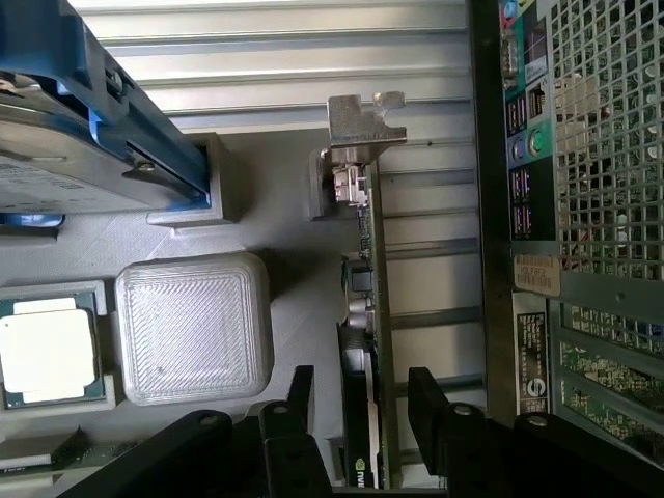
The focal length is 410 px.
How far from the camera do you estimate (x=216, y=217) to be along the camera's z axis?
0.581 feet

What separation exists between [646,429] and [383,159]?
0.204m

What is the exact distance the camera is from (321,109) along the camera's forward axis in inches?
8.86

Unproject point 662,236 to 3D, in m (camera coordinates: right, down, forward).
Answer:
(0.102, -0.005, 0.124)

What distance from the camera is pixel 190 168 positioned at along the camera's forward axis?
15.5 centimetres

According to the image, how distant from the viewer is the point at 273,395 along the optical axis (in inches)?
8.60

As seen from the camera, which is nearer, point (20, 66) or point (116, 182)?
point (20, 66)

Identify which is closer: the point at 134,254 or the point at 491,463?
the point at 491,463

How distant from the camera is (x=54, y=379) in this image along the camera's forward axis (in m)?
0.195

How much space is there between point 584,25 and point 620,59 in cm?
2.6

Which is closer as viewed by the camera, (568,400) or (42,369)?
(42,369)

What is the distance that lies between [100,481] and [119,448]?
0.502 feet

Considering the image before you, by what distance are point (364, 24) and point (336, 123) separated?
160mm

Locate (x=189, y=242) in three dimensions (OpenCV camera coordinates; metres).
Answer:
(-0.075, -0.006, 0.214)

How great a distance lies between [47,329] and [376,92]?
0.680ft

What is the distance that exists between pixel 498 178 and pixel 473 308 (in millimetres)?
73

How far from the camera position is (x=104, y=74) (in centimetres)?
8.3

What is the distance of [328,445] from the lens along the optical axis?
0.222 m

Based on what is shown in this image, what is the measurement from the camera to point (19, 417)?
0.648 ft

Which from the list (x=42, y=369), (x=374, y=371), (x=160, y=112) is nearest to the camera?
(x=160, y=112)

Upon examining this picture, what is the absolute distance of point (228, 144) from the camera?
0.217 metres

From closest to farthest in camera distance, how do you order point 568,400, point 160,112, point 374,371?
point 160,112 < point 374,371 < point 568,400

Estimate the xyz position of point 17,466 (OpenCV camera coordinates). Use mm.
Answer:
(-144, 97, 185)
